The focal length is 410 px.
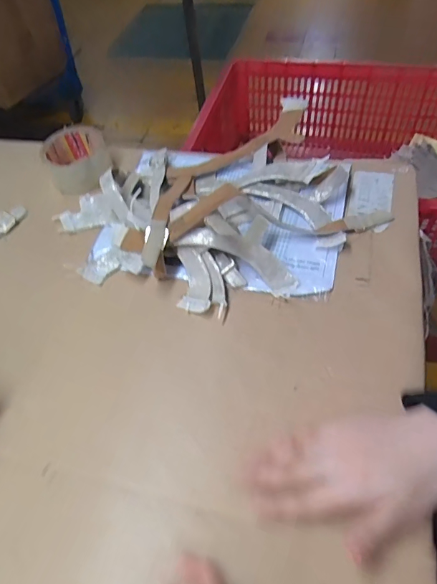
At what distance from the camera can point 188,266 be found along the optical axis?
1.559 feet

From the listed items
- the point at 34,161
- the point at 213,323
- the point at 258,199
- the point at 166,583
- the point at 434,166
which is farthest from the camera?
the point at 434,166

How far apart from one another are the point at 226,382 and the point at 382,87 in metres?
0.787

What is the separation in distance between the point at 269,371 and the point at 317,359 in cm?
4.9

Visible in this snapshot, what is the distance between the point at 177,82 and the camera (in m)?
1.831

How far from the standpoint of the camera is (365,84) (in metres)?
0.873

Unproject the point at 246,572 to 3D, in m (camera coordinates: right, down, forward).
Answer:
(0.021, 0.208, 0.306)

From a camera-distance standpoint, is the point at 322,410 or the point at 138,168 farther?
the point at 138,168

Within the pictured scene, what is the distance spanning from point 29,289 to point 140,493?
299 mm

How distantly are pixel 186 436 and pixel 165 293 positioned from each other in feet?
0.542

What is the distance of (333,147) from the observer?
949 mm

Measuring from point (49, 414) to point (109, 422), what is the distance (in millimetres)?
63

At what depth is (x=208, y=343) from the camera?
43.1 cm

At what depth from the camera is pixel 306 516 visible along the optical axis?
0.310 m

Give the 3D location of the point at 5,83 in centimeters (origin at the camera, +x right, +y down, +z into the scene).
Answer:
(-90.9, -88.8, 176.1)

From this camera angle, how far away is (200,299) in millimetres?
453

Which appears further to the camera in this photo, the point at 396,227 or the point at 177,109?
the point at 177,109

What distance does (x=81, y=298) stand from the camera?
1.610ft

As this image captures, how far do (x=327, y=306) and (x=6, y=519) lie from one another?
355 millimetres

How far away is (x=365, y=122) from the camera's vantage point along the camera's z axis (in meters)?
0.951

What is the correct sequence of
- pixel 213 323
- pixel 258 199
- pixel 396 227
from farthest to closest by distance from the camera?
1. pixel 258 199
2. pixel 396 227
3. pixel 213 323

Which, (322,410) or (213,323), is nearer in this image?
(322,410)

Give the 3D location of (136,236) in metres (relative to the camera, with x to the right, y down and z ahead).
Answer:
(-0.097, -0.066, 0.489)
